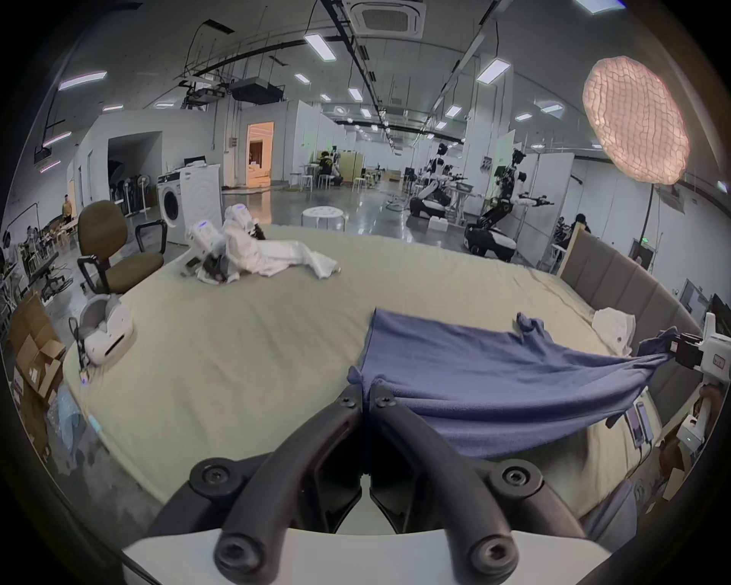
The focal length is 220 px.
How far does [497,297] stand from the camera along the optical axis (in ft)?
2.21

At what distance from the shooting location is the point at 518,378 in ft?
1.25

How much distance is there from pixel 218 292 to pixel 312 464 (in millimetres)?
605

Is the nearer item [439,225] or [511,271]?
[511,271]

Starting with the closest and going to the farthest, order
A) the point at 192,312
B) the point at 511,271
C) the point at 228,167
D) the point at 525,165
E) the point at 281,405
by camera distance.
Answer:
the point at 281,405
the point at 192,312
the point at 511,271
the point at 525,165
the point at 228,167

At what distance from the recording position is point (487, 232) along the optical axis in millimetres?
2346

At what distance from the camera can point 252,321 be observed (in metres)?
0.44

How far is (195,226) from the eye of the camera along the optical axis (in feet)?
1.62

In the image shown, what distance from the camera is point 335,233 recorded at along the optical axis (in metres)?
1.02

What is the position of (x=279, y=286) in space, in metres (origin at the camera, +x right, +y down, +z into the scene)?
(-0.241, -0.020, 0.573)

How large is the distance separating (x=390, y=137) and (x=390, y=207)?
342.4cm

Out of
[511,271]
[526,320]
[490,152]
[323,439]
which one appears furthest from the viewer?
[490,152]

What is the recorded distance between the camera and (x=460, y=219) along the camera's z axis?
3648 mm

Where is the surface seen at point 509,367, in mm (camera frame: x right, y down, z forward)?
(331, 171, 406)

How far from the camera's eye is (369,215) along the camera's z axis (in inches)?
142.13

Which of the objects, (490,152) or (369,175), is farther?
(369,175)

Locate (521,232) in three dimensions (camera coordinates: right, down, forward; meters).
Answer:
(2.534, -0.988, 2.821)

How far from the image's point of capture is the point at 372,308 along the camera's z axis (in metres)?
0.54

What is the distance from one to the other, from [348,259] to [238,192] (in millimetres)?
6111

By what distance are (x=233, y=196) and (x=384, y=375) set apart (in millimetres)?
6133

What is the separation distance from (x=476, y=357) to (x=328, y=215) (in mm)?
1339

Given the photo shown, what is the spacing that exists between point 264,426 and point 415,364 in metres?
0.29

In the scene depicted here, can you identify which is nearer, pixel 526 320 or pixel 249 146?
pixel 526 320
